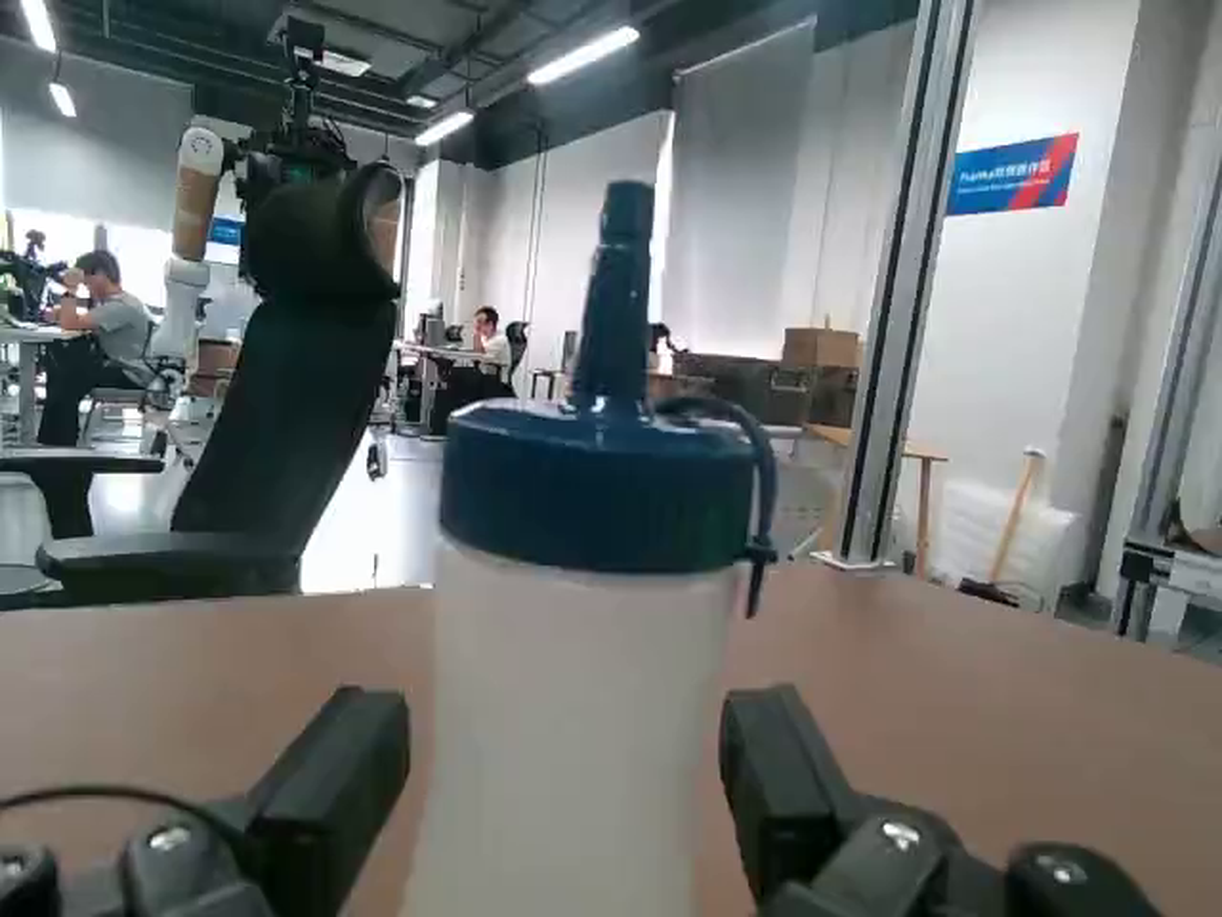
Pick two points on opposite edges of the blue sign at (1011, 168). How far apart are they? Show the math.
Real span ≈ 30.5 cm
Edge pixels: (1009, 143), (1015, 210)
Span in the image = √((1015 − 1009)² + (210 − 143)²) = 67 px
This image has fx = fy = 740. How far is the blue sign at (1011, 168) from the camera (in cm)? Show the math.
Distance = focal length × real span ÷ span in the image = 740 × 30.5 ÷ 67 = 336.9 cm
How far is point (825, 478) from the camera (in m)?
3.09
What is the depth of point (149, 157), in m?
5.72
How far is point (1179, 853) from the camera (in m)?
0.30
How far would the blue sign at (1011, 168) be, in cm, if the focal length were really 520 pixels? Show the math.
Distance = focal length × real span ÷ span in the image = 520 × 30.5 ÷ 67 = 236.7 cm
